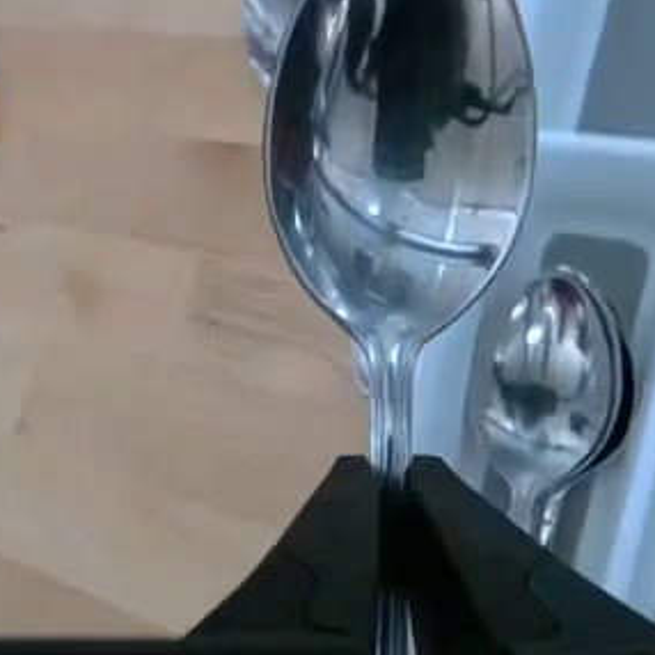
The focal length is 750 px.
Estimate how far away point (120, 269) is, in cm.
31.5
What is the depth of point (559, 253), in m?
0.224
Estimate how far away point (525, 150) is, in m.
0.104
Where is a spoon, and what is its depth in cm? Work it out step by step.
Position in the image: (401, 115)
Endpoints: (273, 225), (518, 225)
Size in the image = 518 - 273 = 245 px
Real size ≈ 3.5 cm
Distance from the camera = focal length × real size / size in the image = 750 × 3.5 / 245 = 10.7 cm
